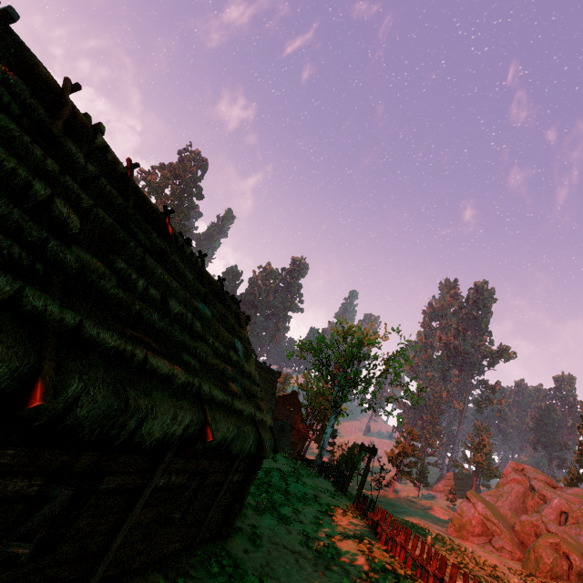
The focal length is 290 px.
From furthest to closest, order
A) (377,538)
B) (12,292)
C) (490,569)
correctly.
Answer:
(490,569)
(377,538)
(12,292)

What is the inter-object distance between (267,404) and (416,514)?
27658 mm

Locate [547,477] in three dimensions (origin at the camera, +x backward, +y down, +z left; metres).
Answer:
(-41.66, 26.62, -36.51)

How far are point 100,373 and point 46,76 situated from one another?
19.1 ft

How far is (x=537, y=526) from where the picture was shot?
2928 cm

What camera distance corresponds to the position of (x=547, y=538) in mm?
26391

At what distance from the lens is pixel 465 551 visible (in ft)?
77.6

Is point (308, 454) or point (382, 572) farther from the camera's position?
point (308, 454)

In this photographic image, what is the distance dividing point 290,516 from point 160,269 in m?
14.3

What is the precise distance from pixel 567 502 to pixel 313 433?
38.8 m

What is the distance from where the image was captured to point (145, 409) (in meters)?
4.80

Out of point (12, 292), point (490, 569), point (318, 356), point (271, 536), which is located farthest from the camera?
point (318, 356)

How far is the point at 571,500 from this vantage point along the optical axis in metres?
36.4

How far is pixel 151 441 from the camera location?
5375 mm

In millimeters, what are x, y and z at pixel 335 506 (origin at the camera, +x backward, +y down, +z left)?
(-17188, 12649, -2605)

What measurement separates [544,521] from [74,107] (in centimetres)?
4648

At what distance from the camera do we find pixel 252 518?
12742 mm

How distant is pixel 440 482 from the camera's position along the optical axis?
6969 centimetres

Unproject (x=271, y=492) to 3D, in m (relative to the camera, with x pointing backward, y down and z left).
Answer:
(-17.33, 11.94, 1.22)

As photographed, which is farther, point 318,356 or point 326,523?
point 318,356

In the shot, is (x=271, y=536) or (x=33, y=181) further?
(x=271, y=536)

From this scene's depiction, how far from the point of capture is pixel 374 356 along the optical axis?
29281 millimetres

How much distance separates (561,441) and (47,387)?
376 feet
